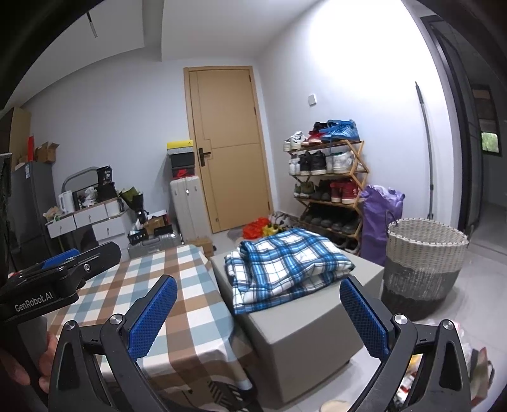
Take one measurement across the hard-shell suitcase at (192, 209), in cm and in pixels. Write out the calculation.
True size ≈ 29.3 cm
Opposite edges: (175, 213), (206, 207)
Apparent size = √((206 - 175)² + (213 - 207)²) = 32 px
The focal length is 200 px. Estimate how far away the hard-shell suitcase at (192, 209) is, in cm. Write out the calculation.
Distance = focal length · true size / apparent size = 200 · 29.3 / 32 = 183.1 cm
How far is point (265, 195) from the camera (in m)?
2.523
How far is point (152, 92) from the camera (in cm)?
155.8
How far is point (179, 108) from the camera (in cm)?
176.1
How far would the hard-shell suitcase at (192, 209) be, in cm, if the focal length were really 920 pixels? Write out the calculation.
Distance = focal length · true size / apparent size = 920 · 29.3 / 32 = 842.4 cm
